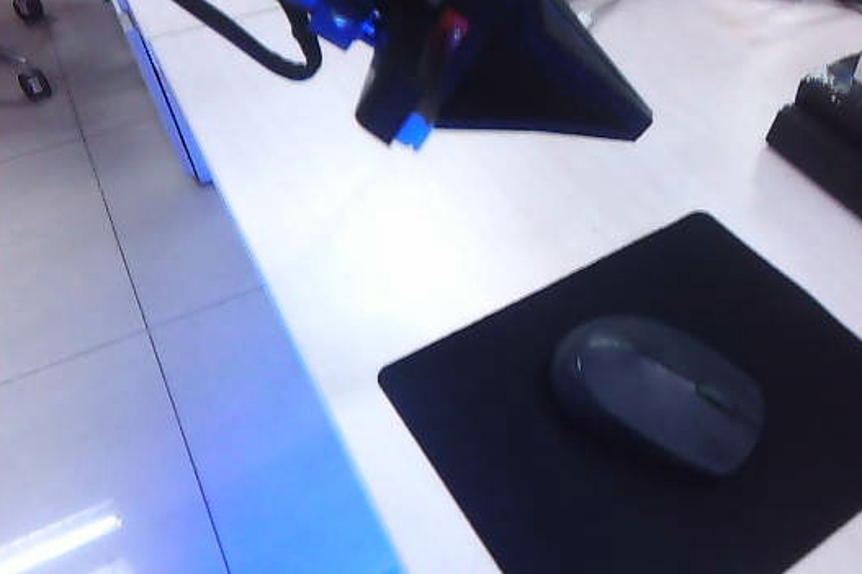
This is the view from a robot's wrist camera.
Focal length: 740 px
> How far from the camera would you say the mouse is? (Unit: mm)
326 millimetres.
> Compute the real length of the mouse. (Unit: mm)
96 millimetres.
